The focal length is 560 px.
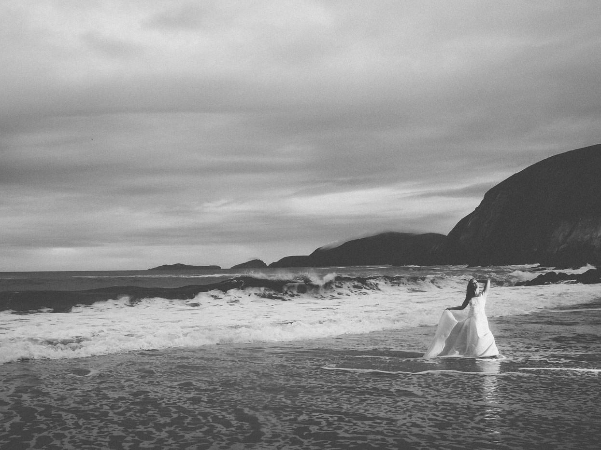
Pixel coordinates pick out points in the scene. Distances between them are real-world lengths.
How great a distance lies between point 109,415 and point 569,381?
6558mm

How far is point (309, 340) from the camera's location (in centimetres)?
1419

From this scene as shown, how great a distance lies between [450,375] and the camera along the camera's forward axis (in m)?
9.00

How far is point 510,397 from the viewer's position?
7415 millimetres

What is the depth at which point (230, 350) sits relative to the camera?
12413mm

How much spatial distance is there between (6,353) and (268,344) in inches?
219

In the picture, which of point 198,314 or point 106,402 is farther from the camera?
point 198,314

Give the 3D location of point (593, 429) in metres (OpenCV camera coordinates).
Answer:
(3.12, 2.19, 5.90)

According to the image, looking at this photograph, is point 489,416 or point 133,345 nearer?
point 489,416

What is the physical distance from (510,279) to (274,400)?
149 ft

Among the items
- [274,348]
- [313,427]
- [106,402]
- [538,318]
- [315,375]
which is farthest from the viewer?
[538,318]

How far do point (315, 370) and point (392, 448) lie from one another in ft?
14.4

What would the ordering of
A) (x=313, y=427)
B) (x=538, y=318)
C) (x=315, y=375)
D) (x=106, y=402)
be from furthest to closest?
1. (x=538, y=318)
2. (x=315, y=375)
3. (x=106, y=402)
4. (x=313, y=427)

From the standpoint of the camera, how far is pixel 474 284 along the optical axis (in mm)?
10939

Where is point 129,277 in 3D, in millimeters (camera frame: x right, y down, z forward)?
(-22669, 6923, 74424)

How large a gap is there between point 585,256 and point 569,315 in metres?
62.1

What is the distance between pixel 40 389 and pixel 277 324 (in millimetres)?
9225

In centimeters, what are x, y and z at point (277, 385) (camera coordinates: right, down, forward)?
(-35, 244, 849)

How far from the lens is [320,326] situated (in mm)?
16085

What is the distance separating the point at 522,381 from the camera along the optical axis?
842 cm

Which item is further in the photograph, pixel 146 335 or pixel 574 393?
pixel 146 335

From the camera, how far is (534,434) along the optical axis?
5780 mm

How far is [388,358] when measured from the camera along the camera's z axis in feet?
36.1
